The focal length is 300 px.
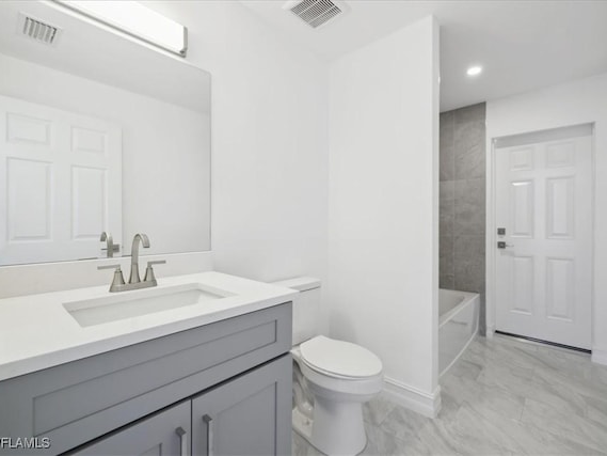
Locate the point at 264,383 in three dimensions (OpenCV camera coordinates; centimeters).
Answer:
(-13, 53, 103)

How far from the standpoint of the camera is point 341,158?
7.45 feet

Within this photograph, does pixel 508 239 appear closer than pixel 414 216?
No

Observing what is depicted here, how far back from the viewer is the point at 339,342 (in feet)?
5.75

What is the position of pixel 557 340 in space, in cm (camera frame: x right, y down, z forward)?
(235, 104, 270)

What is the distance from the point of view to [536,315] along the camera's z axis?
9.21 ft

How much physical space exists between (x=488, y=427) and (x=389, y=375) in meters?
0.58

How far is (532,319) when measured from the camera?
2.82 m

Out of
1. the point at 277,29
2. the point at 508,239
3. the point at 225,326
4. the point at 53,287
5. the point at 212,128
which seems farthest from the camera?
the point at 508,239

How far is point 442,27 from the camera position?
1903mm

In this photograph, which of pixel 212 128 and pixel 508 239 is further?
pixel 508 239

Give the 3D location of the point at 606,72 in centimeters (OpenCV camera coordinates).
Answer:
(246, -126, 235)

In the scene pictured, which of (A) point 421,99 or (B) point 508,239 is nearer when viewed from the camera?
(A) point 421,99

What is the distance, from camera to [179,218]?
1524mm

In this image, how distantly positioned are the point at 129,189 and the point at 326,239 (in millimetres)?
1395

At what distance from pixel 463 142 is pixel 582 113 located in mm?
955

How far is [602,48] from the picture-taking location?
2047 millimetres

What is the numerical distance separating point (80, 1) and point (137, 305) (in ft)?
3.99

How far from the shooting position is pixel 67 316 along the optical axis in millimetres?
885

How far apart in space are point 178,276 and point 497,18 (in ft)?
7.71

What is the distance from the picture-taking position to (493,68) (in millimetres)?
2379

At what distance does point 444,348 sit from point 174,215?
2.07m

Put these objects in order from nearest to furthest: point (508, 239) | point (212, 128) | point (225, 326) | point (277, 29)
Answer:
point (225, 326), point (212, 128), point (277, 29), point (508, 239)
